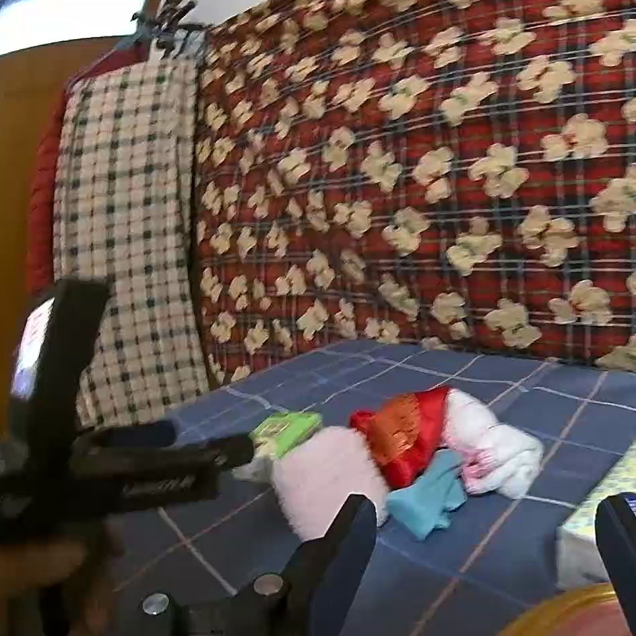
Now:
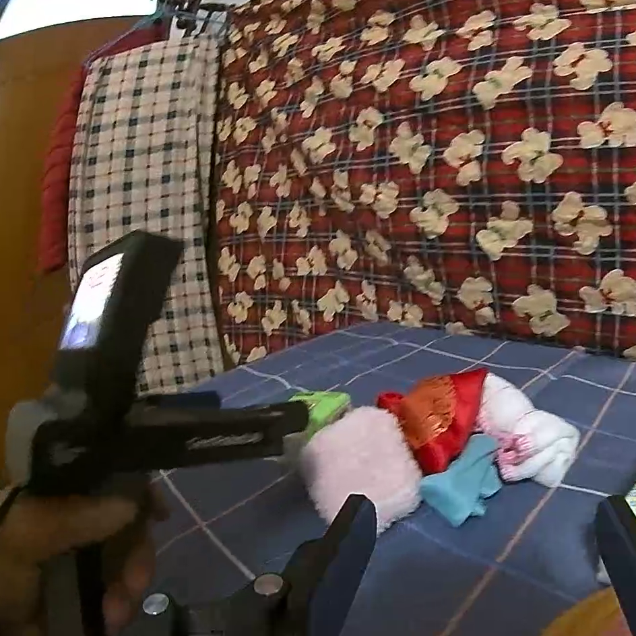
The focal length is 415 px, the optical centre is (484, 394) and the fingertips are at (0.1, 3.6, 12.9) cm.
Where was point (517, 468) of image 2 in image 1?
[480, 481]
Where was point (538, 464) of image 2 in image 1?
[501, 477]
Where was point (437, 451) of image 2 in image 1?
[403, 467]
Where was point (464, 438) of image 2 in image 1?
[429, 454]
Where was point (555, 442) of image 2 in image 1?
[517, 456]
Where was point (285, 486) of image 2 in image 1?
[260, 505]
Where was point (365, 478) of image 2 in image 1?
[333, 495]
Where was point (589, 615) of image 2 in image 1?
[538, 621]
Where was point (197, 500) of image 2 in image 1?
[179, 519]
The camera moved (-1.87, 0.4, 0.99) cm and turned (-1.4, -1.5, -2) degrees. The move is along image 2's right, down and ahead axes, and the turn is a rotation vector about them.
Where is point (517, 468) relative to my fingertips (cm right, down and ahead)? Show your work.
In image 1: (480, 481)
Lens distortion: small
Corrected for the turn = (480, 481) rotated by (1.4, 1.5, 2) degrees = (488, 470)
Parallax in x = 488 − 517 = -29 px
Pixels from centre = 488 − 484 = 4 px
Depth = (focal length × move right − pixels from centre × move ahead) ÷ parallax = (415 × (-1.87) − 4 × 0.99) ÷ (-29) = (-776.05 − 3.96) ÷ (-29) = -780.01 ÷ (-29) = 26.9 cm
Right of the camera = (x − centre x) × depth ÷ focal length = (517 − 484) × 26.9 ÷ 415 = 2.1 cm
Down from the camera = (y − centre y) × depth ÷ focal length = (468 − 394) × 26.9 ÷ 415 = 4.8 cm
From the fingertips = (right, down, depth) − fingertips = (2.1, 4.8, 26.9) − (0.1, 3.6, 12.9) = (2.0, 1.2, 14.0) cm
Is that point where the fingertips would close? no
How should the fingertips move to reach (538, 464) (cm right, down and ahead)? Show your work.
In image 1: (501, 477)
Lens distortion: small
Corrected for the turn = (501, 477) rotated by (1.4, 1.5, 2) degrees = (509, 467)
Parallax in x = 509 − 538 = -29 px
Pixels from centre = 509 − 484 = 25 px
Depth = (focal length × move right − pixels from centre × move ahead) ÷ parallax = (415 × (-1.87) − 25 × 0.99) ÷ (-29) = (-776.05 − 24.75) ÷ (-29) = -800.8 ÷ (-29) = 27.6 cm
Right of the camera = (x − centre x) × depth ÷ focal length = (538 − 484) × 27.6 ÷ 415 = 3.6 cm
Down from the camera = (y − centre y) × depth ÷ focal length = (464 − 394) × 27.6 ÷ 415 = 4.7 cm
From the fingertips = (right, down, depth) − fingertips = (3.6, 4.7, 27.6) − (0.1, 3.6, 12.9) = (3.5, 1.1, 14.7) cm
Is that point where the fingertips would close? no
